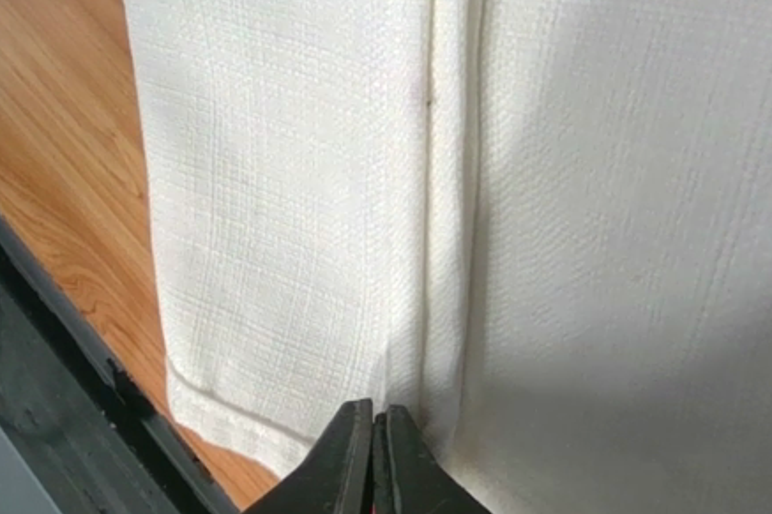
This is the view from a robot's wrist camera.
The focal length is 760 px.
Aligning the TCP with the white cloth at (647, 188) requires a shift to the right.
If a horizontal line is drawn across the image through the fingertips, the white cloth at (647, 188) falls above it.
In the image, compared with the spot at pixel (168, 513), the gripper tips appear higher.
